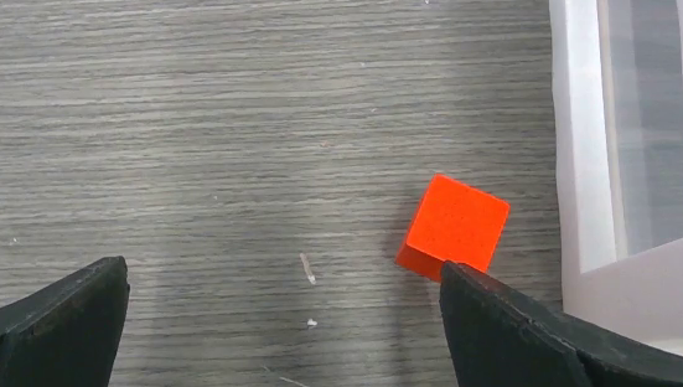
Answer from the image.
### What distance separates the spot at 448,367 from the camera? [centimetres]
About 16.9 cm.

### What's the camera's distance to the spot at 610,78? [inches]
It's 7.6 in away.

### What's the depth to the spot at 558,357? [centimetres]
The camera is 8.7 cm from the spot at 558,357.

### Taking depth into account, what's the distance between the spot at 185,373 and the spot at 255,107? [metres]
Somewhere around 0.095 m.

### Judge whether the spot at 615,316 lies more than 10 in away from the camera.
no

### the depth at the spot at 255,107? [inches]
It's about 7.6 in away.

